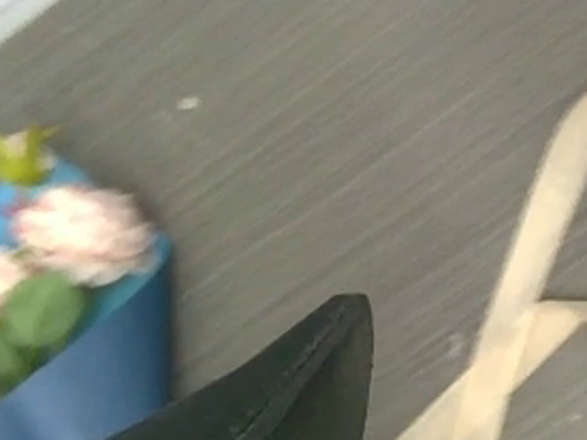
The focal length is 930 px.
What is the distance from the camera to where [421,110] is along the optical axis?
500 mm

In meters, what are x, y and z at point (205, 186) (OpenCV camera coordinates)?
(-0.046, -0.019, 0.551)

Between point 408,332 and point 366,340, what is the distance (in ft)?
1.158

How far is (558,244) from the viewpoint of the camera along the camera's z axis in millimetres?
462

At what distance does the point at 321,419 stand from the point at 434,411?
1.255 feet

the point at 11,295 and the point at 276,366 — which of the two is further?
the point at 11,295

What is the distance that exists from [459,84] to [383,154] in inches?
2.24

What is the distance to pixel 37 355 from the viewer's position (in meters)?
0.529

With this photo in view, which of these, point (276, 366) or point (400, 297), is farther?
point (400, 297)

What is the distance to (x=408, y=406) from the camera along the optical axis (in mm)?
489

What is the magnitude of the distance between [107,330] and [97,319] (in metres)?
0.013

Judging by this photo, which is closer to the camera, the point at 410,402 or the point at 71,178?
the point at 410,402

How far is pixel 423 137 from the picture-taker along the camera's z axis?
0.498 meters

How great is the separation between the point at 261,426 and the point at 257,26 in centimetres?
47.2

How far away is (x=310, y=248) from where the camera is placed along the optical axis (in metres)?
0.521

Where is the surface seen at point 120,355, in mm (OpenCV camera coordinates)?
(-85, 70, 514)

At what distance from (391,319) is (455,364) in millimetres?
42

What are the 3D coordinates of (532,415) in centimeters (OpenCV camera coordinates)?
(12.1, 10.0, 46.0)

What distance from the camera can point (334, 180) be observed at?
0.518m

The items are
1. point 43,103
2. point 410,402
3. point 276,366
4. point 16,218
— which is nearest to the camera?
point 276,366

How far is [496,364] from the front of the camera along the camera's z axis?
1.542 ft

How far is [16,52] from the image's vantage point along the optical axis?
0.615 m

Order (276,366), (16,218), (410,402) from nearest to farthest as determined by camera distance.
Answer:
(276,366) < (410,402) < (16,218)
